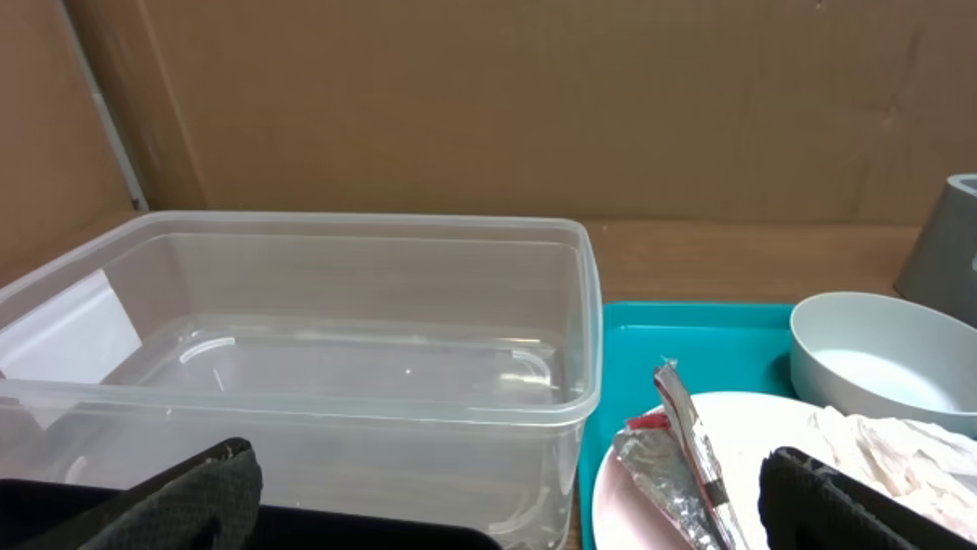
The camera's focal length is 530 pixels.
In the pointing direction, the distance still to close between the jaws and the bowl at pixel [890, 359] is 22.6 cm.
To reach the bowl, the hand has to go right.
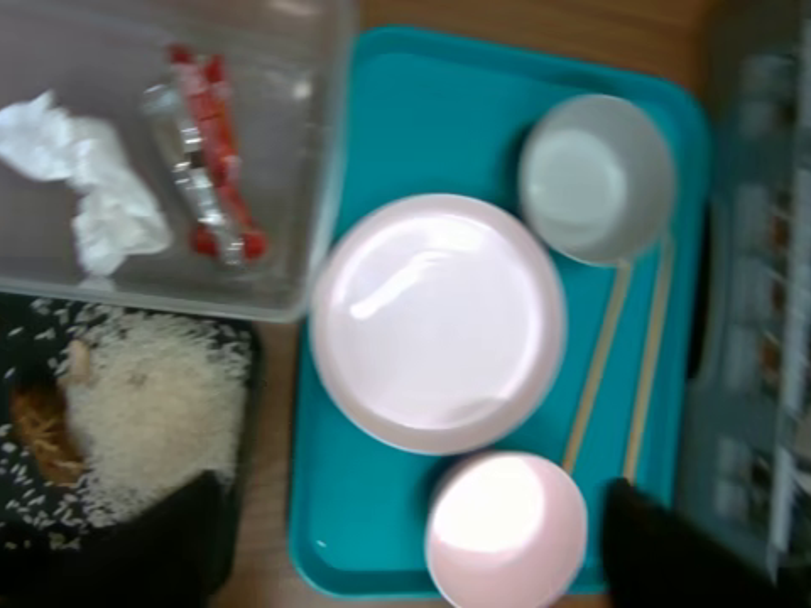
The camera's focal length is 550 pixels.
In the pointing direction, the distance still to close between the jaws and the bowl at pixel [595, 161] is 36.4 cm.
To reach the bowl at pixel [595, 161], the hand has to go right.
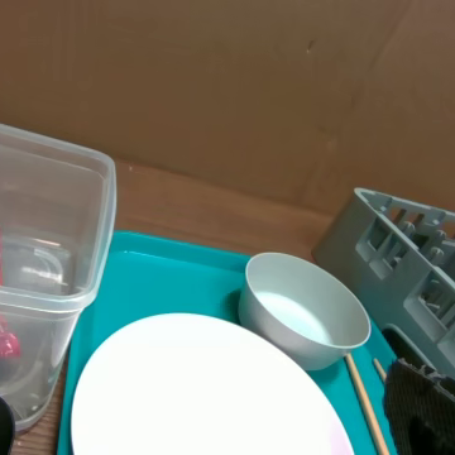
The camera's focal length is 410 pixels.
In the pointing direction, the distance still to close between the jaws and the chopstick at pixel [376, 434] is 14.2 cm.
To reach the chopstick at pixel [376, 434], the hand has to go right.
